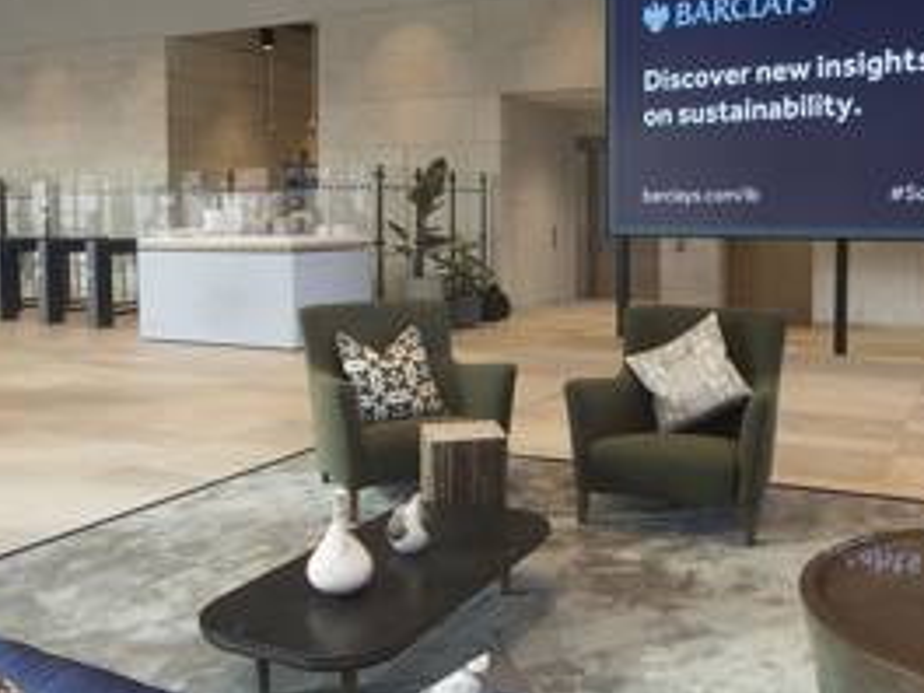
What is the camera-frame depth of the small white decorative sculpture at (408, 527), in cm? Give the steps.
Edges: (414, 493), (414, 554)
Real size across the view ≈ 17.8 cm
Size in the image = 554 − 493 = 61 px
Focal length ≈ 950 px
Distance from the camera = focal length × real size / size in the image = 950 × 17.8 / 61 = 277.2 cm
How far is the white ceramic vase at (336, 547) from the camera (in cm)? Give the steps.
Edges: (356, 523), (315, 591)
Real size across the view ≈ 21.0 cm
Size in the image = √((356 − 315)² + (591 − 523)²) = 79 px
Distance from the camera = focal length × real size / size in the image = 950 × 21.0 / 79 = 252.5 cm
